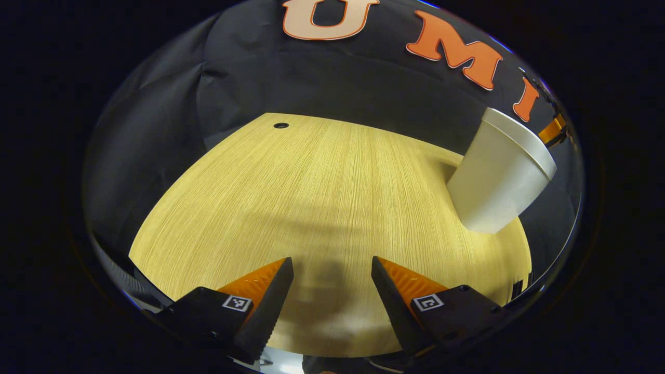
**Question:** How far does pixel column 335, row 260 lie from the point of view of this shot?
A) 5.6 inches B) 8.3 inches
**Answer:** B

**Question:** Determine whether pixel column 462, row 145 is positioned at a distance of less than 45 inches from the camera.
A) Yes B) No
**Answer:** A

**Question:** What's the camera depth reading for pixel column 270, row 246?
A) 5.3 inches B) 3.3 inches C) 8.3 inches D) 13.1 inches
**Answer:** C

**Question:** Depth check: which is nearer the camera, pixel column 305, row 259 or pixel column 469, row 236?
A) pixel column 305, row 259 B) pixel column 469, row 236
**Answer:** A

**Question:** In this picture, how far from the camera is pixel column 474, row 223?
A) 10.4 inches B) 19.2 inches C) 5.7 inches
**Answer:** A

